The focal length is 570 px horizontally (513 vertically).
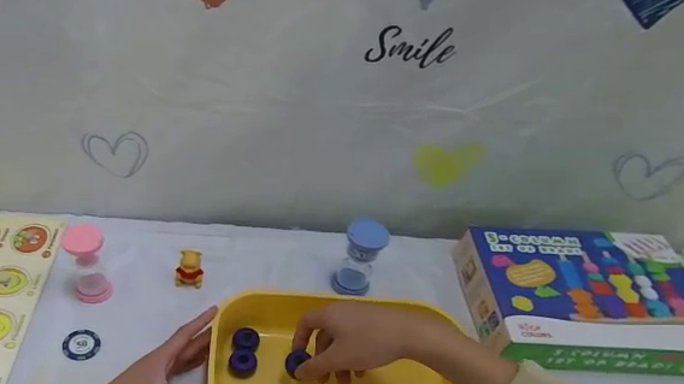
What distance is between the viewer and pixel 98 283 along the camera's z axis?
0.58m

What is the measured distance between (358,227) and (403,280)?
4.45 inches

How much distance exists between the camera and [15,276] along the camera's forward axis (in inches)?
22.68

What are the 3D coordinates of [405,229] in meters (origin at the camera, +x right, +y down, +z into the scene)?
(0.078, 0.054, 0.764)

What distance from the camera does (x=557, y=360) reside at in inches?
24.12

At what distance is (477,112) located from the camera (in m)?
0.67

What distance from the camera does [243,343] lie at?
0.56 meters

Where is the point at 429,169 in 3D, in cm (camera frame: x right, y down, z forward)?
(9.7, -2.7, 71.0)

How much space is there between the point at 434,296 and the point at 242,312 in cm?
23.2

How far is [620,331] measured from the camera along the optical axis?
621 mm

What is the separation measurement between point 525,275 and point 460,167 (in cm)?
15.5

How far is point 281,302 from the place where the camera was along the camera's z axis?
57.4cm

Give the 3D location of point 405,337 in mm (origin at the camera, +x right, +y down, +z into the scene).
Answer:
(48, 123, 443)

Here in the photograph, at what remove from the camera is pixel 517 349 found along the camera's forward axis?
0.60 metres

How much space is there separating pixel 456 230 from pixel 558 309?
18.9 cm

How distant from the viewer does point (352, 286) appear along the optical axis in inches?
25.99
